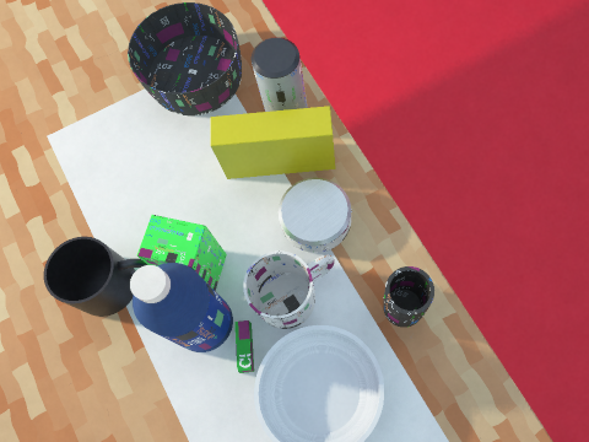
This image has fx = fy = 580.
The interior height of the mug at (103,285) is 0.067 m.
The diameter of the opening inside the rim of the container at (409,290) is 0.042 m.
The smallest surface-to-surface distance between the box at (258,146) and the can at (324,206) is 0.023 m.
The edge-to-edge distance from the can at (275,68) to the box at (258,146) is 0.016 m.
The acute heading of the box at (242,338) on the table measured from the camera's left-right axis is 85 deg.
